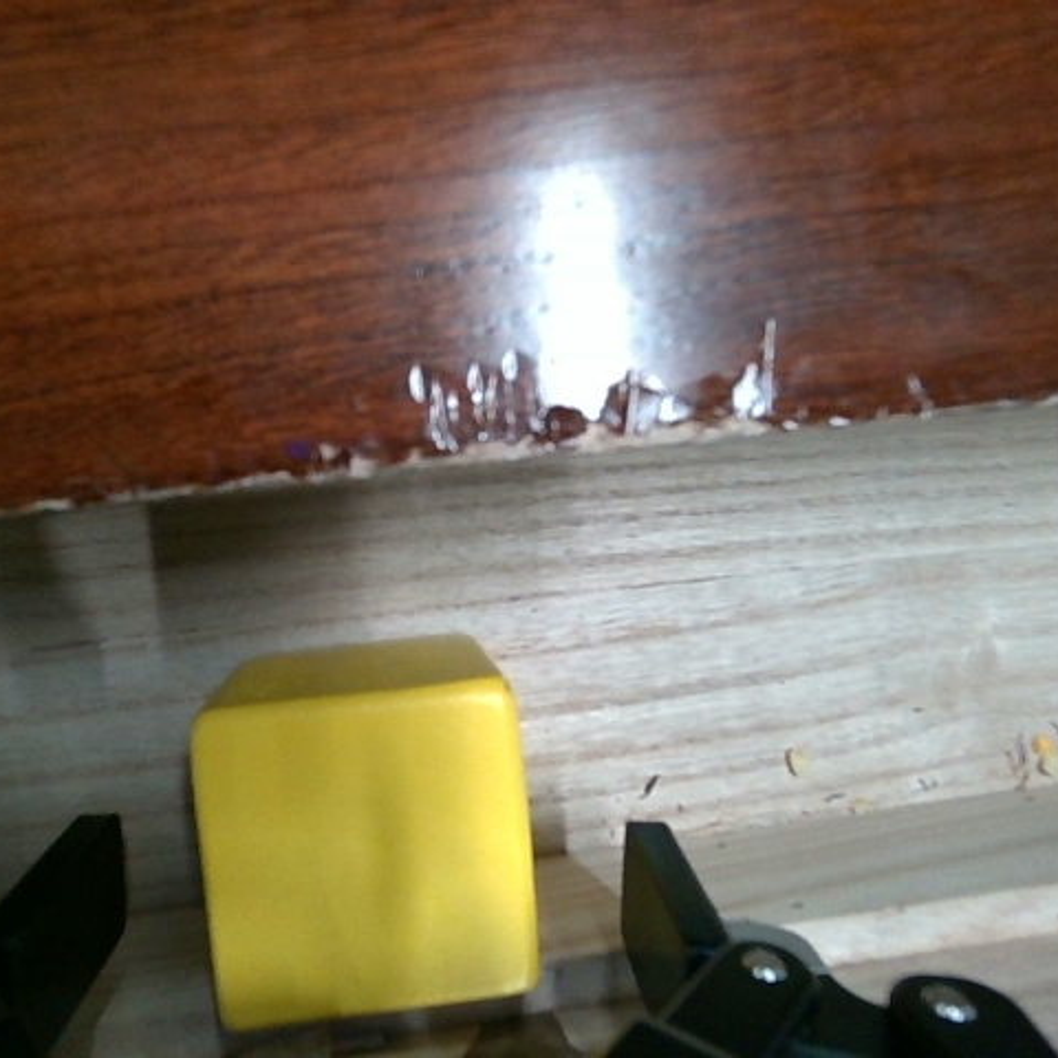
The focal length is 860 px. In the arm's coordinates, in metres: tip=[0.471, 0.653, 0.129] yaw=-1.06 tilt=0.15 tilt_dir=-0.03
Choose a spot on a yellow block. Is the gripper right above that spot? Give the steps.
Yellow block: at (355, 770)
Spot straight below the gripper: (381, 842)
Error right in the picture ≈ -0.004 m
Error up in the picture ≈ 0.022 m
Picture right, in the arm's axes = (cos(yaw), sin(yaw)) = (cos(-1.06), sin(-1.06)) = (0.489, -0.872)
Picture up, in the arm's axes = (-sin(yaw), cos(yaw)) = (0.872, 0.489)
Move = error right × picture right + error up × picture up = -0.004 × (0.489, -0.872) + 0.022 × (0.872, 0.489) = (0.017, 0.014) m
New position = tip + move = (0.471, 0.653) + (0.017, 0.014) = (0.488, 0.667) m
Distance to move = √(0.017² + 0.014²) = 0.022 m
Lined up (within 0.02 m)? 0.022 ≥ 0.02, so no
